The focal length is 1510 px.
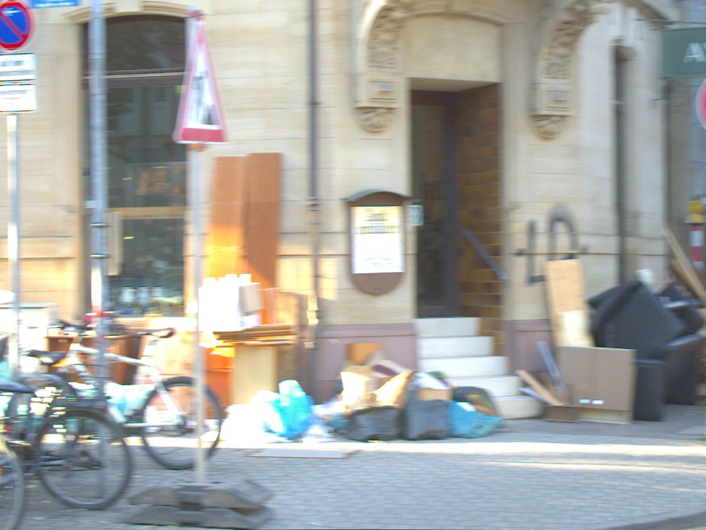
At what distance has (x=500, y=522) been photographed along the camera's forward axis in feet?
29.4

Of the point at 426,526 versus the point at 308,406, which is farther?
the point at 308,406

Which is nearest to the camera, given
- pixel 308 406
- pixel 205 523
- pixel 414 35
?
pixel 205 523

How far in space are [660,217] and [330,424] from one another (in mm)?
6496

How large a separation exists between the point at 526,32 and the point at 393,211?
2.31 metres

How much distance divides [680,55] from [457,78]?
459 centimetres

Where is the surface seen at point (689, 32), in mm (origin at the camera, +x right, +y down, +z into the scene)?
(4349, -2987, 19522)

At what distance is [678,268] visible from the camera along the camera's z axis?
741 inches

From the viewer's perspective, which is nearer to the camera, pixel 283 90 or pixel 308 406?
pixel 308 406

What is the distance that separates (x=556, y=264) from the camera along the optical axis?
14930mm

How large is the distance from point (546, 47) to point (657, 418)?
3.75 meters

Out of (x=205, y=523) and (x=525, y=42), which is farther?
(x=525, y=42)

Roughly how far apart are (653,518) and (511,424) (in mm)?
4220

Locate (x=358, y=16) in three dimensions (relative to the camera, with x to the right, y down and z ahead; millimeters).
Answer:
(56, -2280, 13982)

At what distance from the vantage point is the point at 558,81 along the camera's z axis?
1477cm

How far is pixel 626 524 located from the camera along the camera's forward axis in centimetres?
896

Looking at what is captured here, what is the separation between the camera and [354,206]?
1396 cm

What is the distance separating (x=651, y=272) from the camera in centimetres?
1755

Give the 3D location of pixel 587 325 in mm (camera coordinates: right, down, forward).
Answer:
(2303, 589, 14841)

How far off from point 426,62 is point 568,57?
4.60 ft

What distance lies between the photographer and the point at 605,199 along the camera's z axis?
15497mm

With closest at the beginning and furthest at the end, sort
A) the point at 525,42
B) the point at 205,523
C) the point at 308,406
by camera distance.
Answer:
1. the point at 205,523
2. the point at 308,406
3. the point at 525,42

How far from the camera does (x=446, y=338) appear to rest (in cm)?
1516
